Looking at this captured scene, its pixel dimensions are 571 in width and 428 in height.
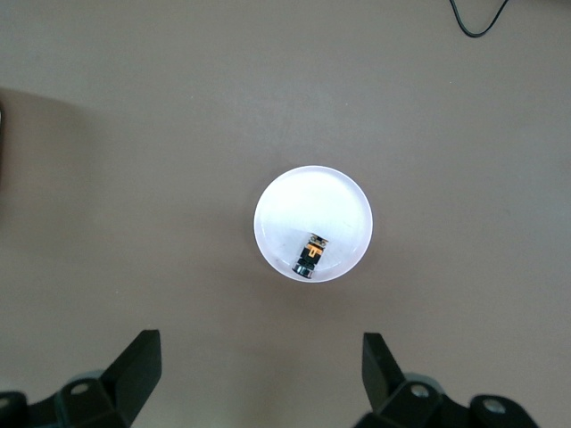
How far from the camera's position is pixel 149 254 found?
0.574m

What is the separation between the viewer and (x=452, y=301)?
567 mm

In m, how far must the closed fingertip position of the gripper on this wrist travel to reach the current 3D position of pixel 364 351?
0.047

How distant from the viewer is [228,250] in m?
0.570

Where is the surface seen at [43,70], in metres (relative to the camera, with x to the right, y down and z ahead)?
(-0.386, -0.229, 0.541)

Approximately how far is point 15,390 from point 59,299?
195 millimetres

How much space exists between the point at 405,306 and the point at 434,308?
0.049m

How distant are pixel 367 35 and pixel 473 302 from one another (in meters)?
0.458

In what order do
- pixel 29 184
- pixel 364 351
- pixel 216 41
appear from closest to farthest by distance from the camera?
pixel 364 351
pixel 216 41
pixel 29 184

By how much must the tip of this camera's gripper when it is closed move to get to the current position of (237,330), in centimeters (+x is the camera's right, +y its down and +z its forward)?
(-7.4, 13.6, 42.3)

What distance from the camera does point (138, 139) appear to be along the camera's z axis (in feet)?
1.804

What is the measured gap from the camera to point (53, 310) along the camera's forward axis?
0.594m

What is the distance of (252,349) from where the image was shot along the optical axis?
0.590 metres

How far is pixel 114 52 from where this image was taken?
53.3 cm

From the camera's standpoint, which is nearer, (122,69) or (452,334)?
(122,69)

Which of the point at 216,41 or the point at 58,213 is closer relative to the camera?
the point at 216,41

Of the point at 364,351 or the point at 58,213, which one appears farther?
the point at 58,213

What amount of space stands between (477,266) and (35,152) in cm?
74.5

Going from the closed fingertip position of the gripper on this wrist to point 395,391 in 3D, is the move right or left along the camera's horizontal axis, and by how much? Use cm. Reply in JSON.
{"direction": "right", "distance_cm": 4.5}

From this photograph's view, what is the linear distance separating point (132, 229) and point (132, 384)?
0.492m

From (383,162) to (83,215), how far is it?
1.630ft

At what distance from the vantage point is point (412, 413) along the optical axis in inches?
3.75

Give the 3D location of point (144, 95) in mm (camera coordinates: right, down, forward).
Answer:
(-225, -188, 540)

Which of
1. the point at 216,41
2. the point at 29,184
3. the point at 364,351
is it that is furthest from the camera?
the point at 29,184

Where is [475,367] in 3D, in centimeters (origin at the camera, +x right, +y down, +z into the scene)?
(31.8, 25.9, 58.0)

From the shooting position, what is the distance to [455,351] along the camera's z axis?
1.895ft

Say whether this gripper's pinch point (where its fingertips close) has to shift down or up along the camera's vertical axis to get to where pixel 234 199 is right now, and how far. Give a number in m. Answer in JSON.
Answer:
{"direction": "up", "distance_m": 0.086}
